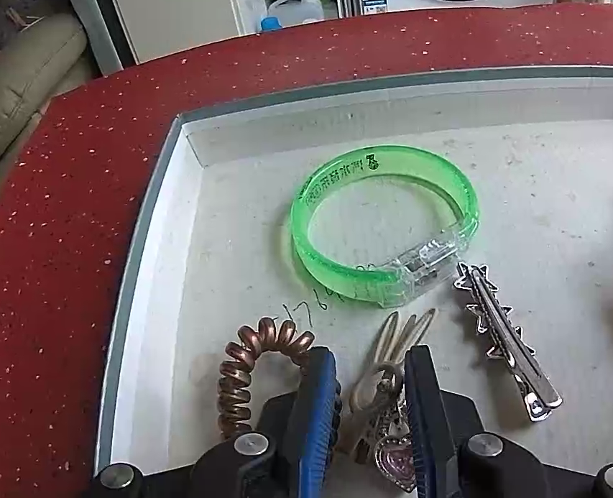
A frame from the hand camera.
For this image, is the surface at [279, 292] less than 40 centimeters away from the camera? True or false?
true

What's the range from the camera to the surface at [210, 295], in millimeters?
176 millimeters

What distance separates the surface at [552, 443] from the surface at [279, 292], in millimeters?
112 millimeters

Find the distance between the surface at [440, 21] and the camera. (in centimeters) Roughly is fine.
30 centimeters

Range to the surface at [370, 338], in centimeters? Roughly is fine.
15 centimeters

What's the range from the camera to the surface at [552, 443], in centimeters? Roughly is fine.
11 centimeters

